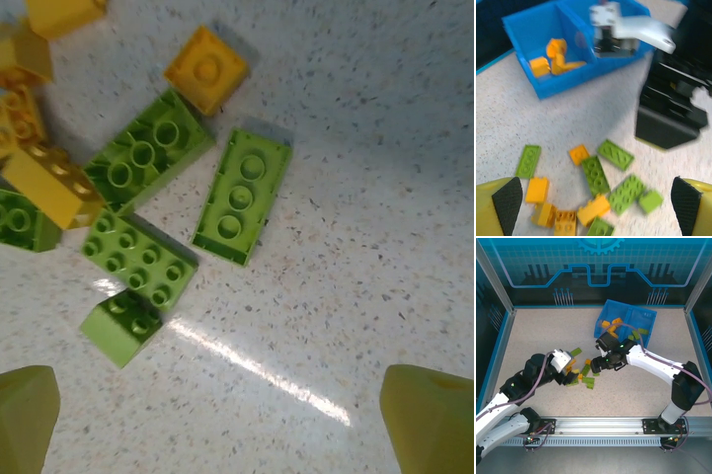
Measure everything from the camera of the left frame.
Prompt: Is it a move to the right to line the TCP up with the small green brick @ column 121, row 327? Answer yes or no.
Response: No.

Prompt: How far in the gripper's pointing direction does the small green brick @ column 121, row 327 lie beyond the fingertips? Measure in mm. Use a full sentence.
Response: Along the tool axis, the small green brick @ column 121, row 327 sits beyond the tool tip by 89mm.

